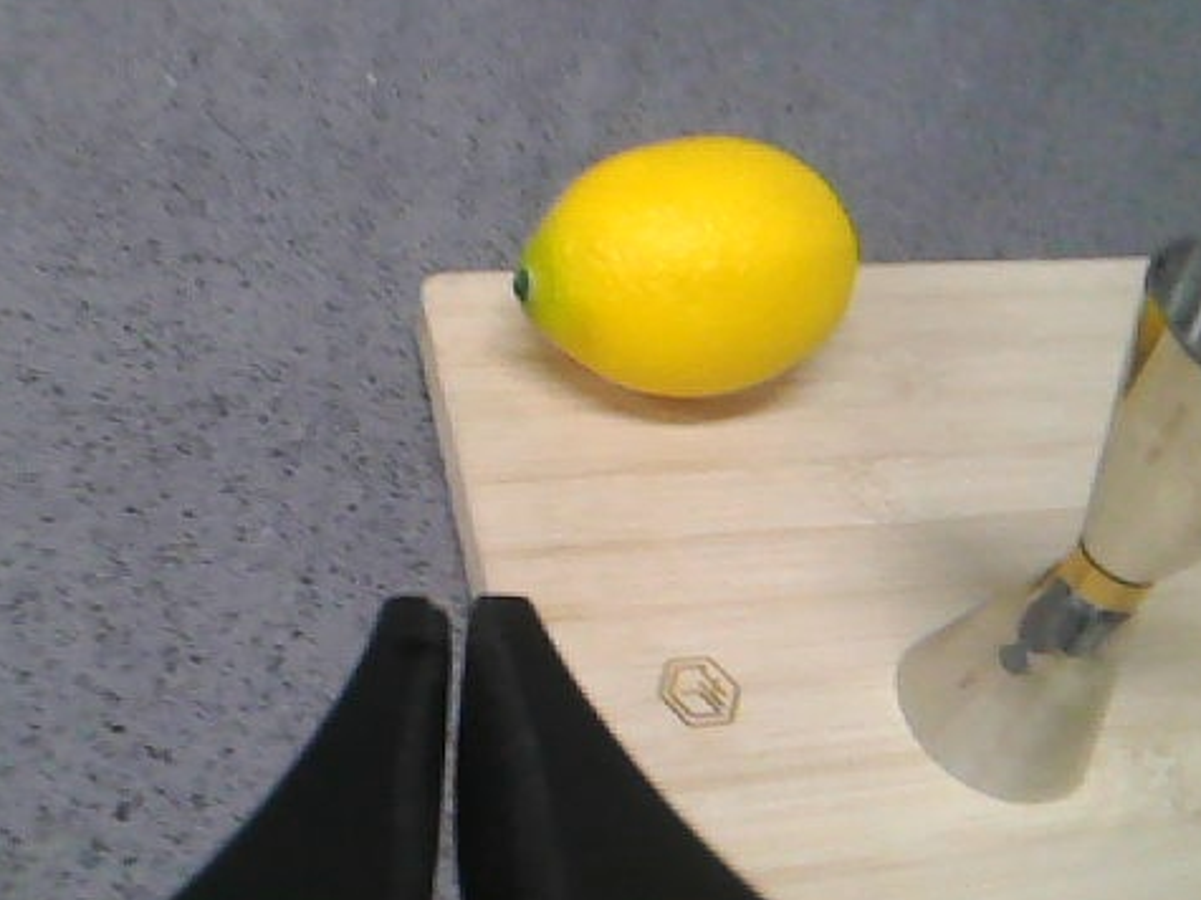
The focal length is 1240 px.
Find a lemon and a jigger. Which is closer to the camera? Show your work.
Lemon: at (688, 269), depth ≈ 29.0 cm
Jigger: at (1007, 686), depth ≈ 25.1 cm
Comparison: 25.1 < 29.0
Closer: jigger
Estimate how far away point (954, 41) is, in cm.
54.9
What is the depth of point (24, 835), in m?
0.25
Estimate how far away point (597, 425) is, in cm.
32.1
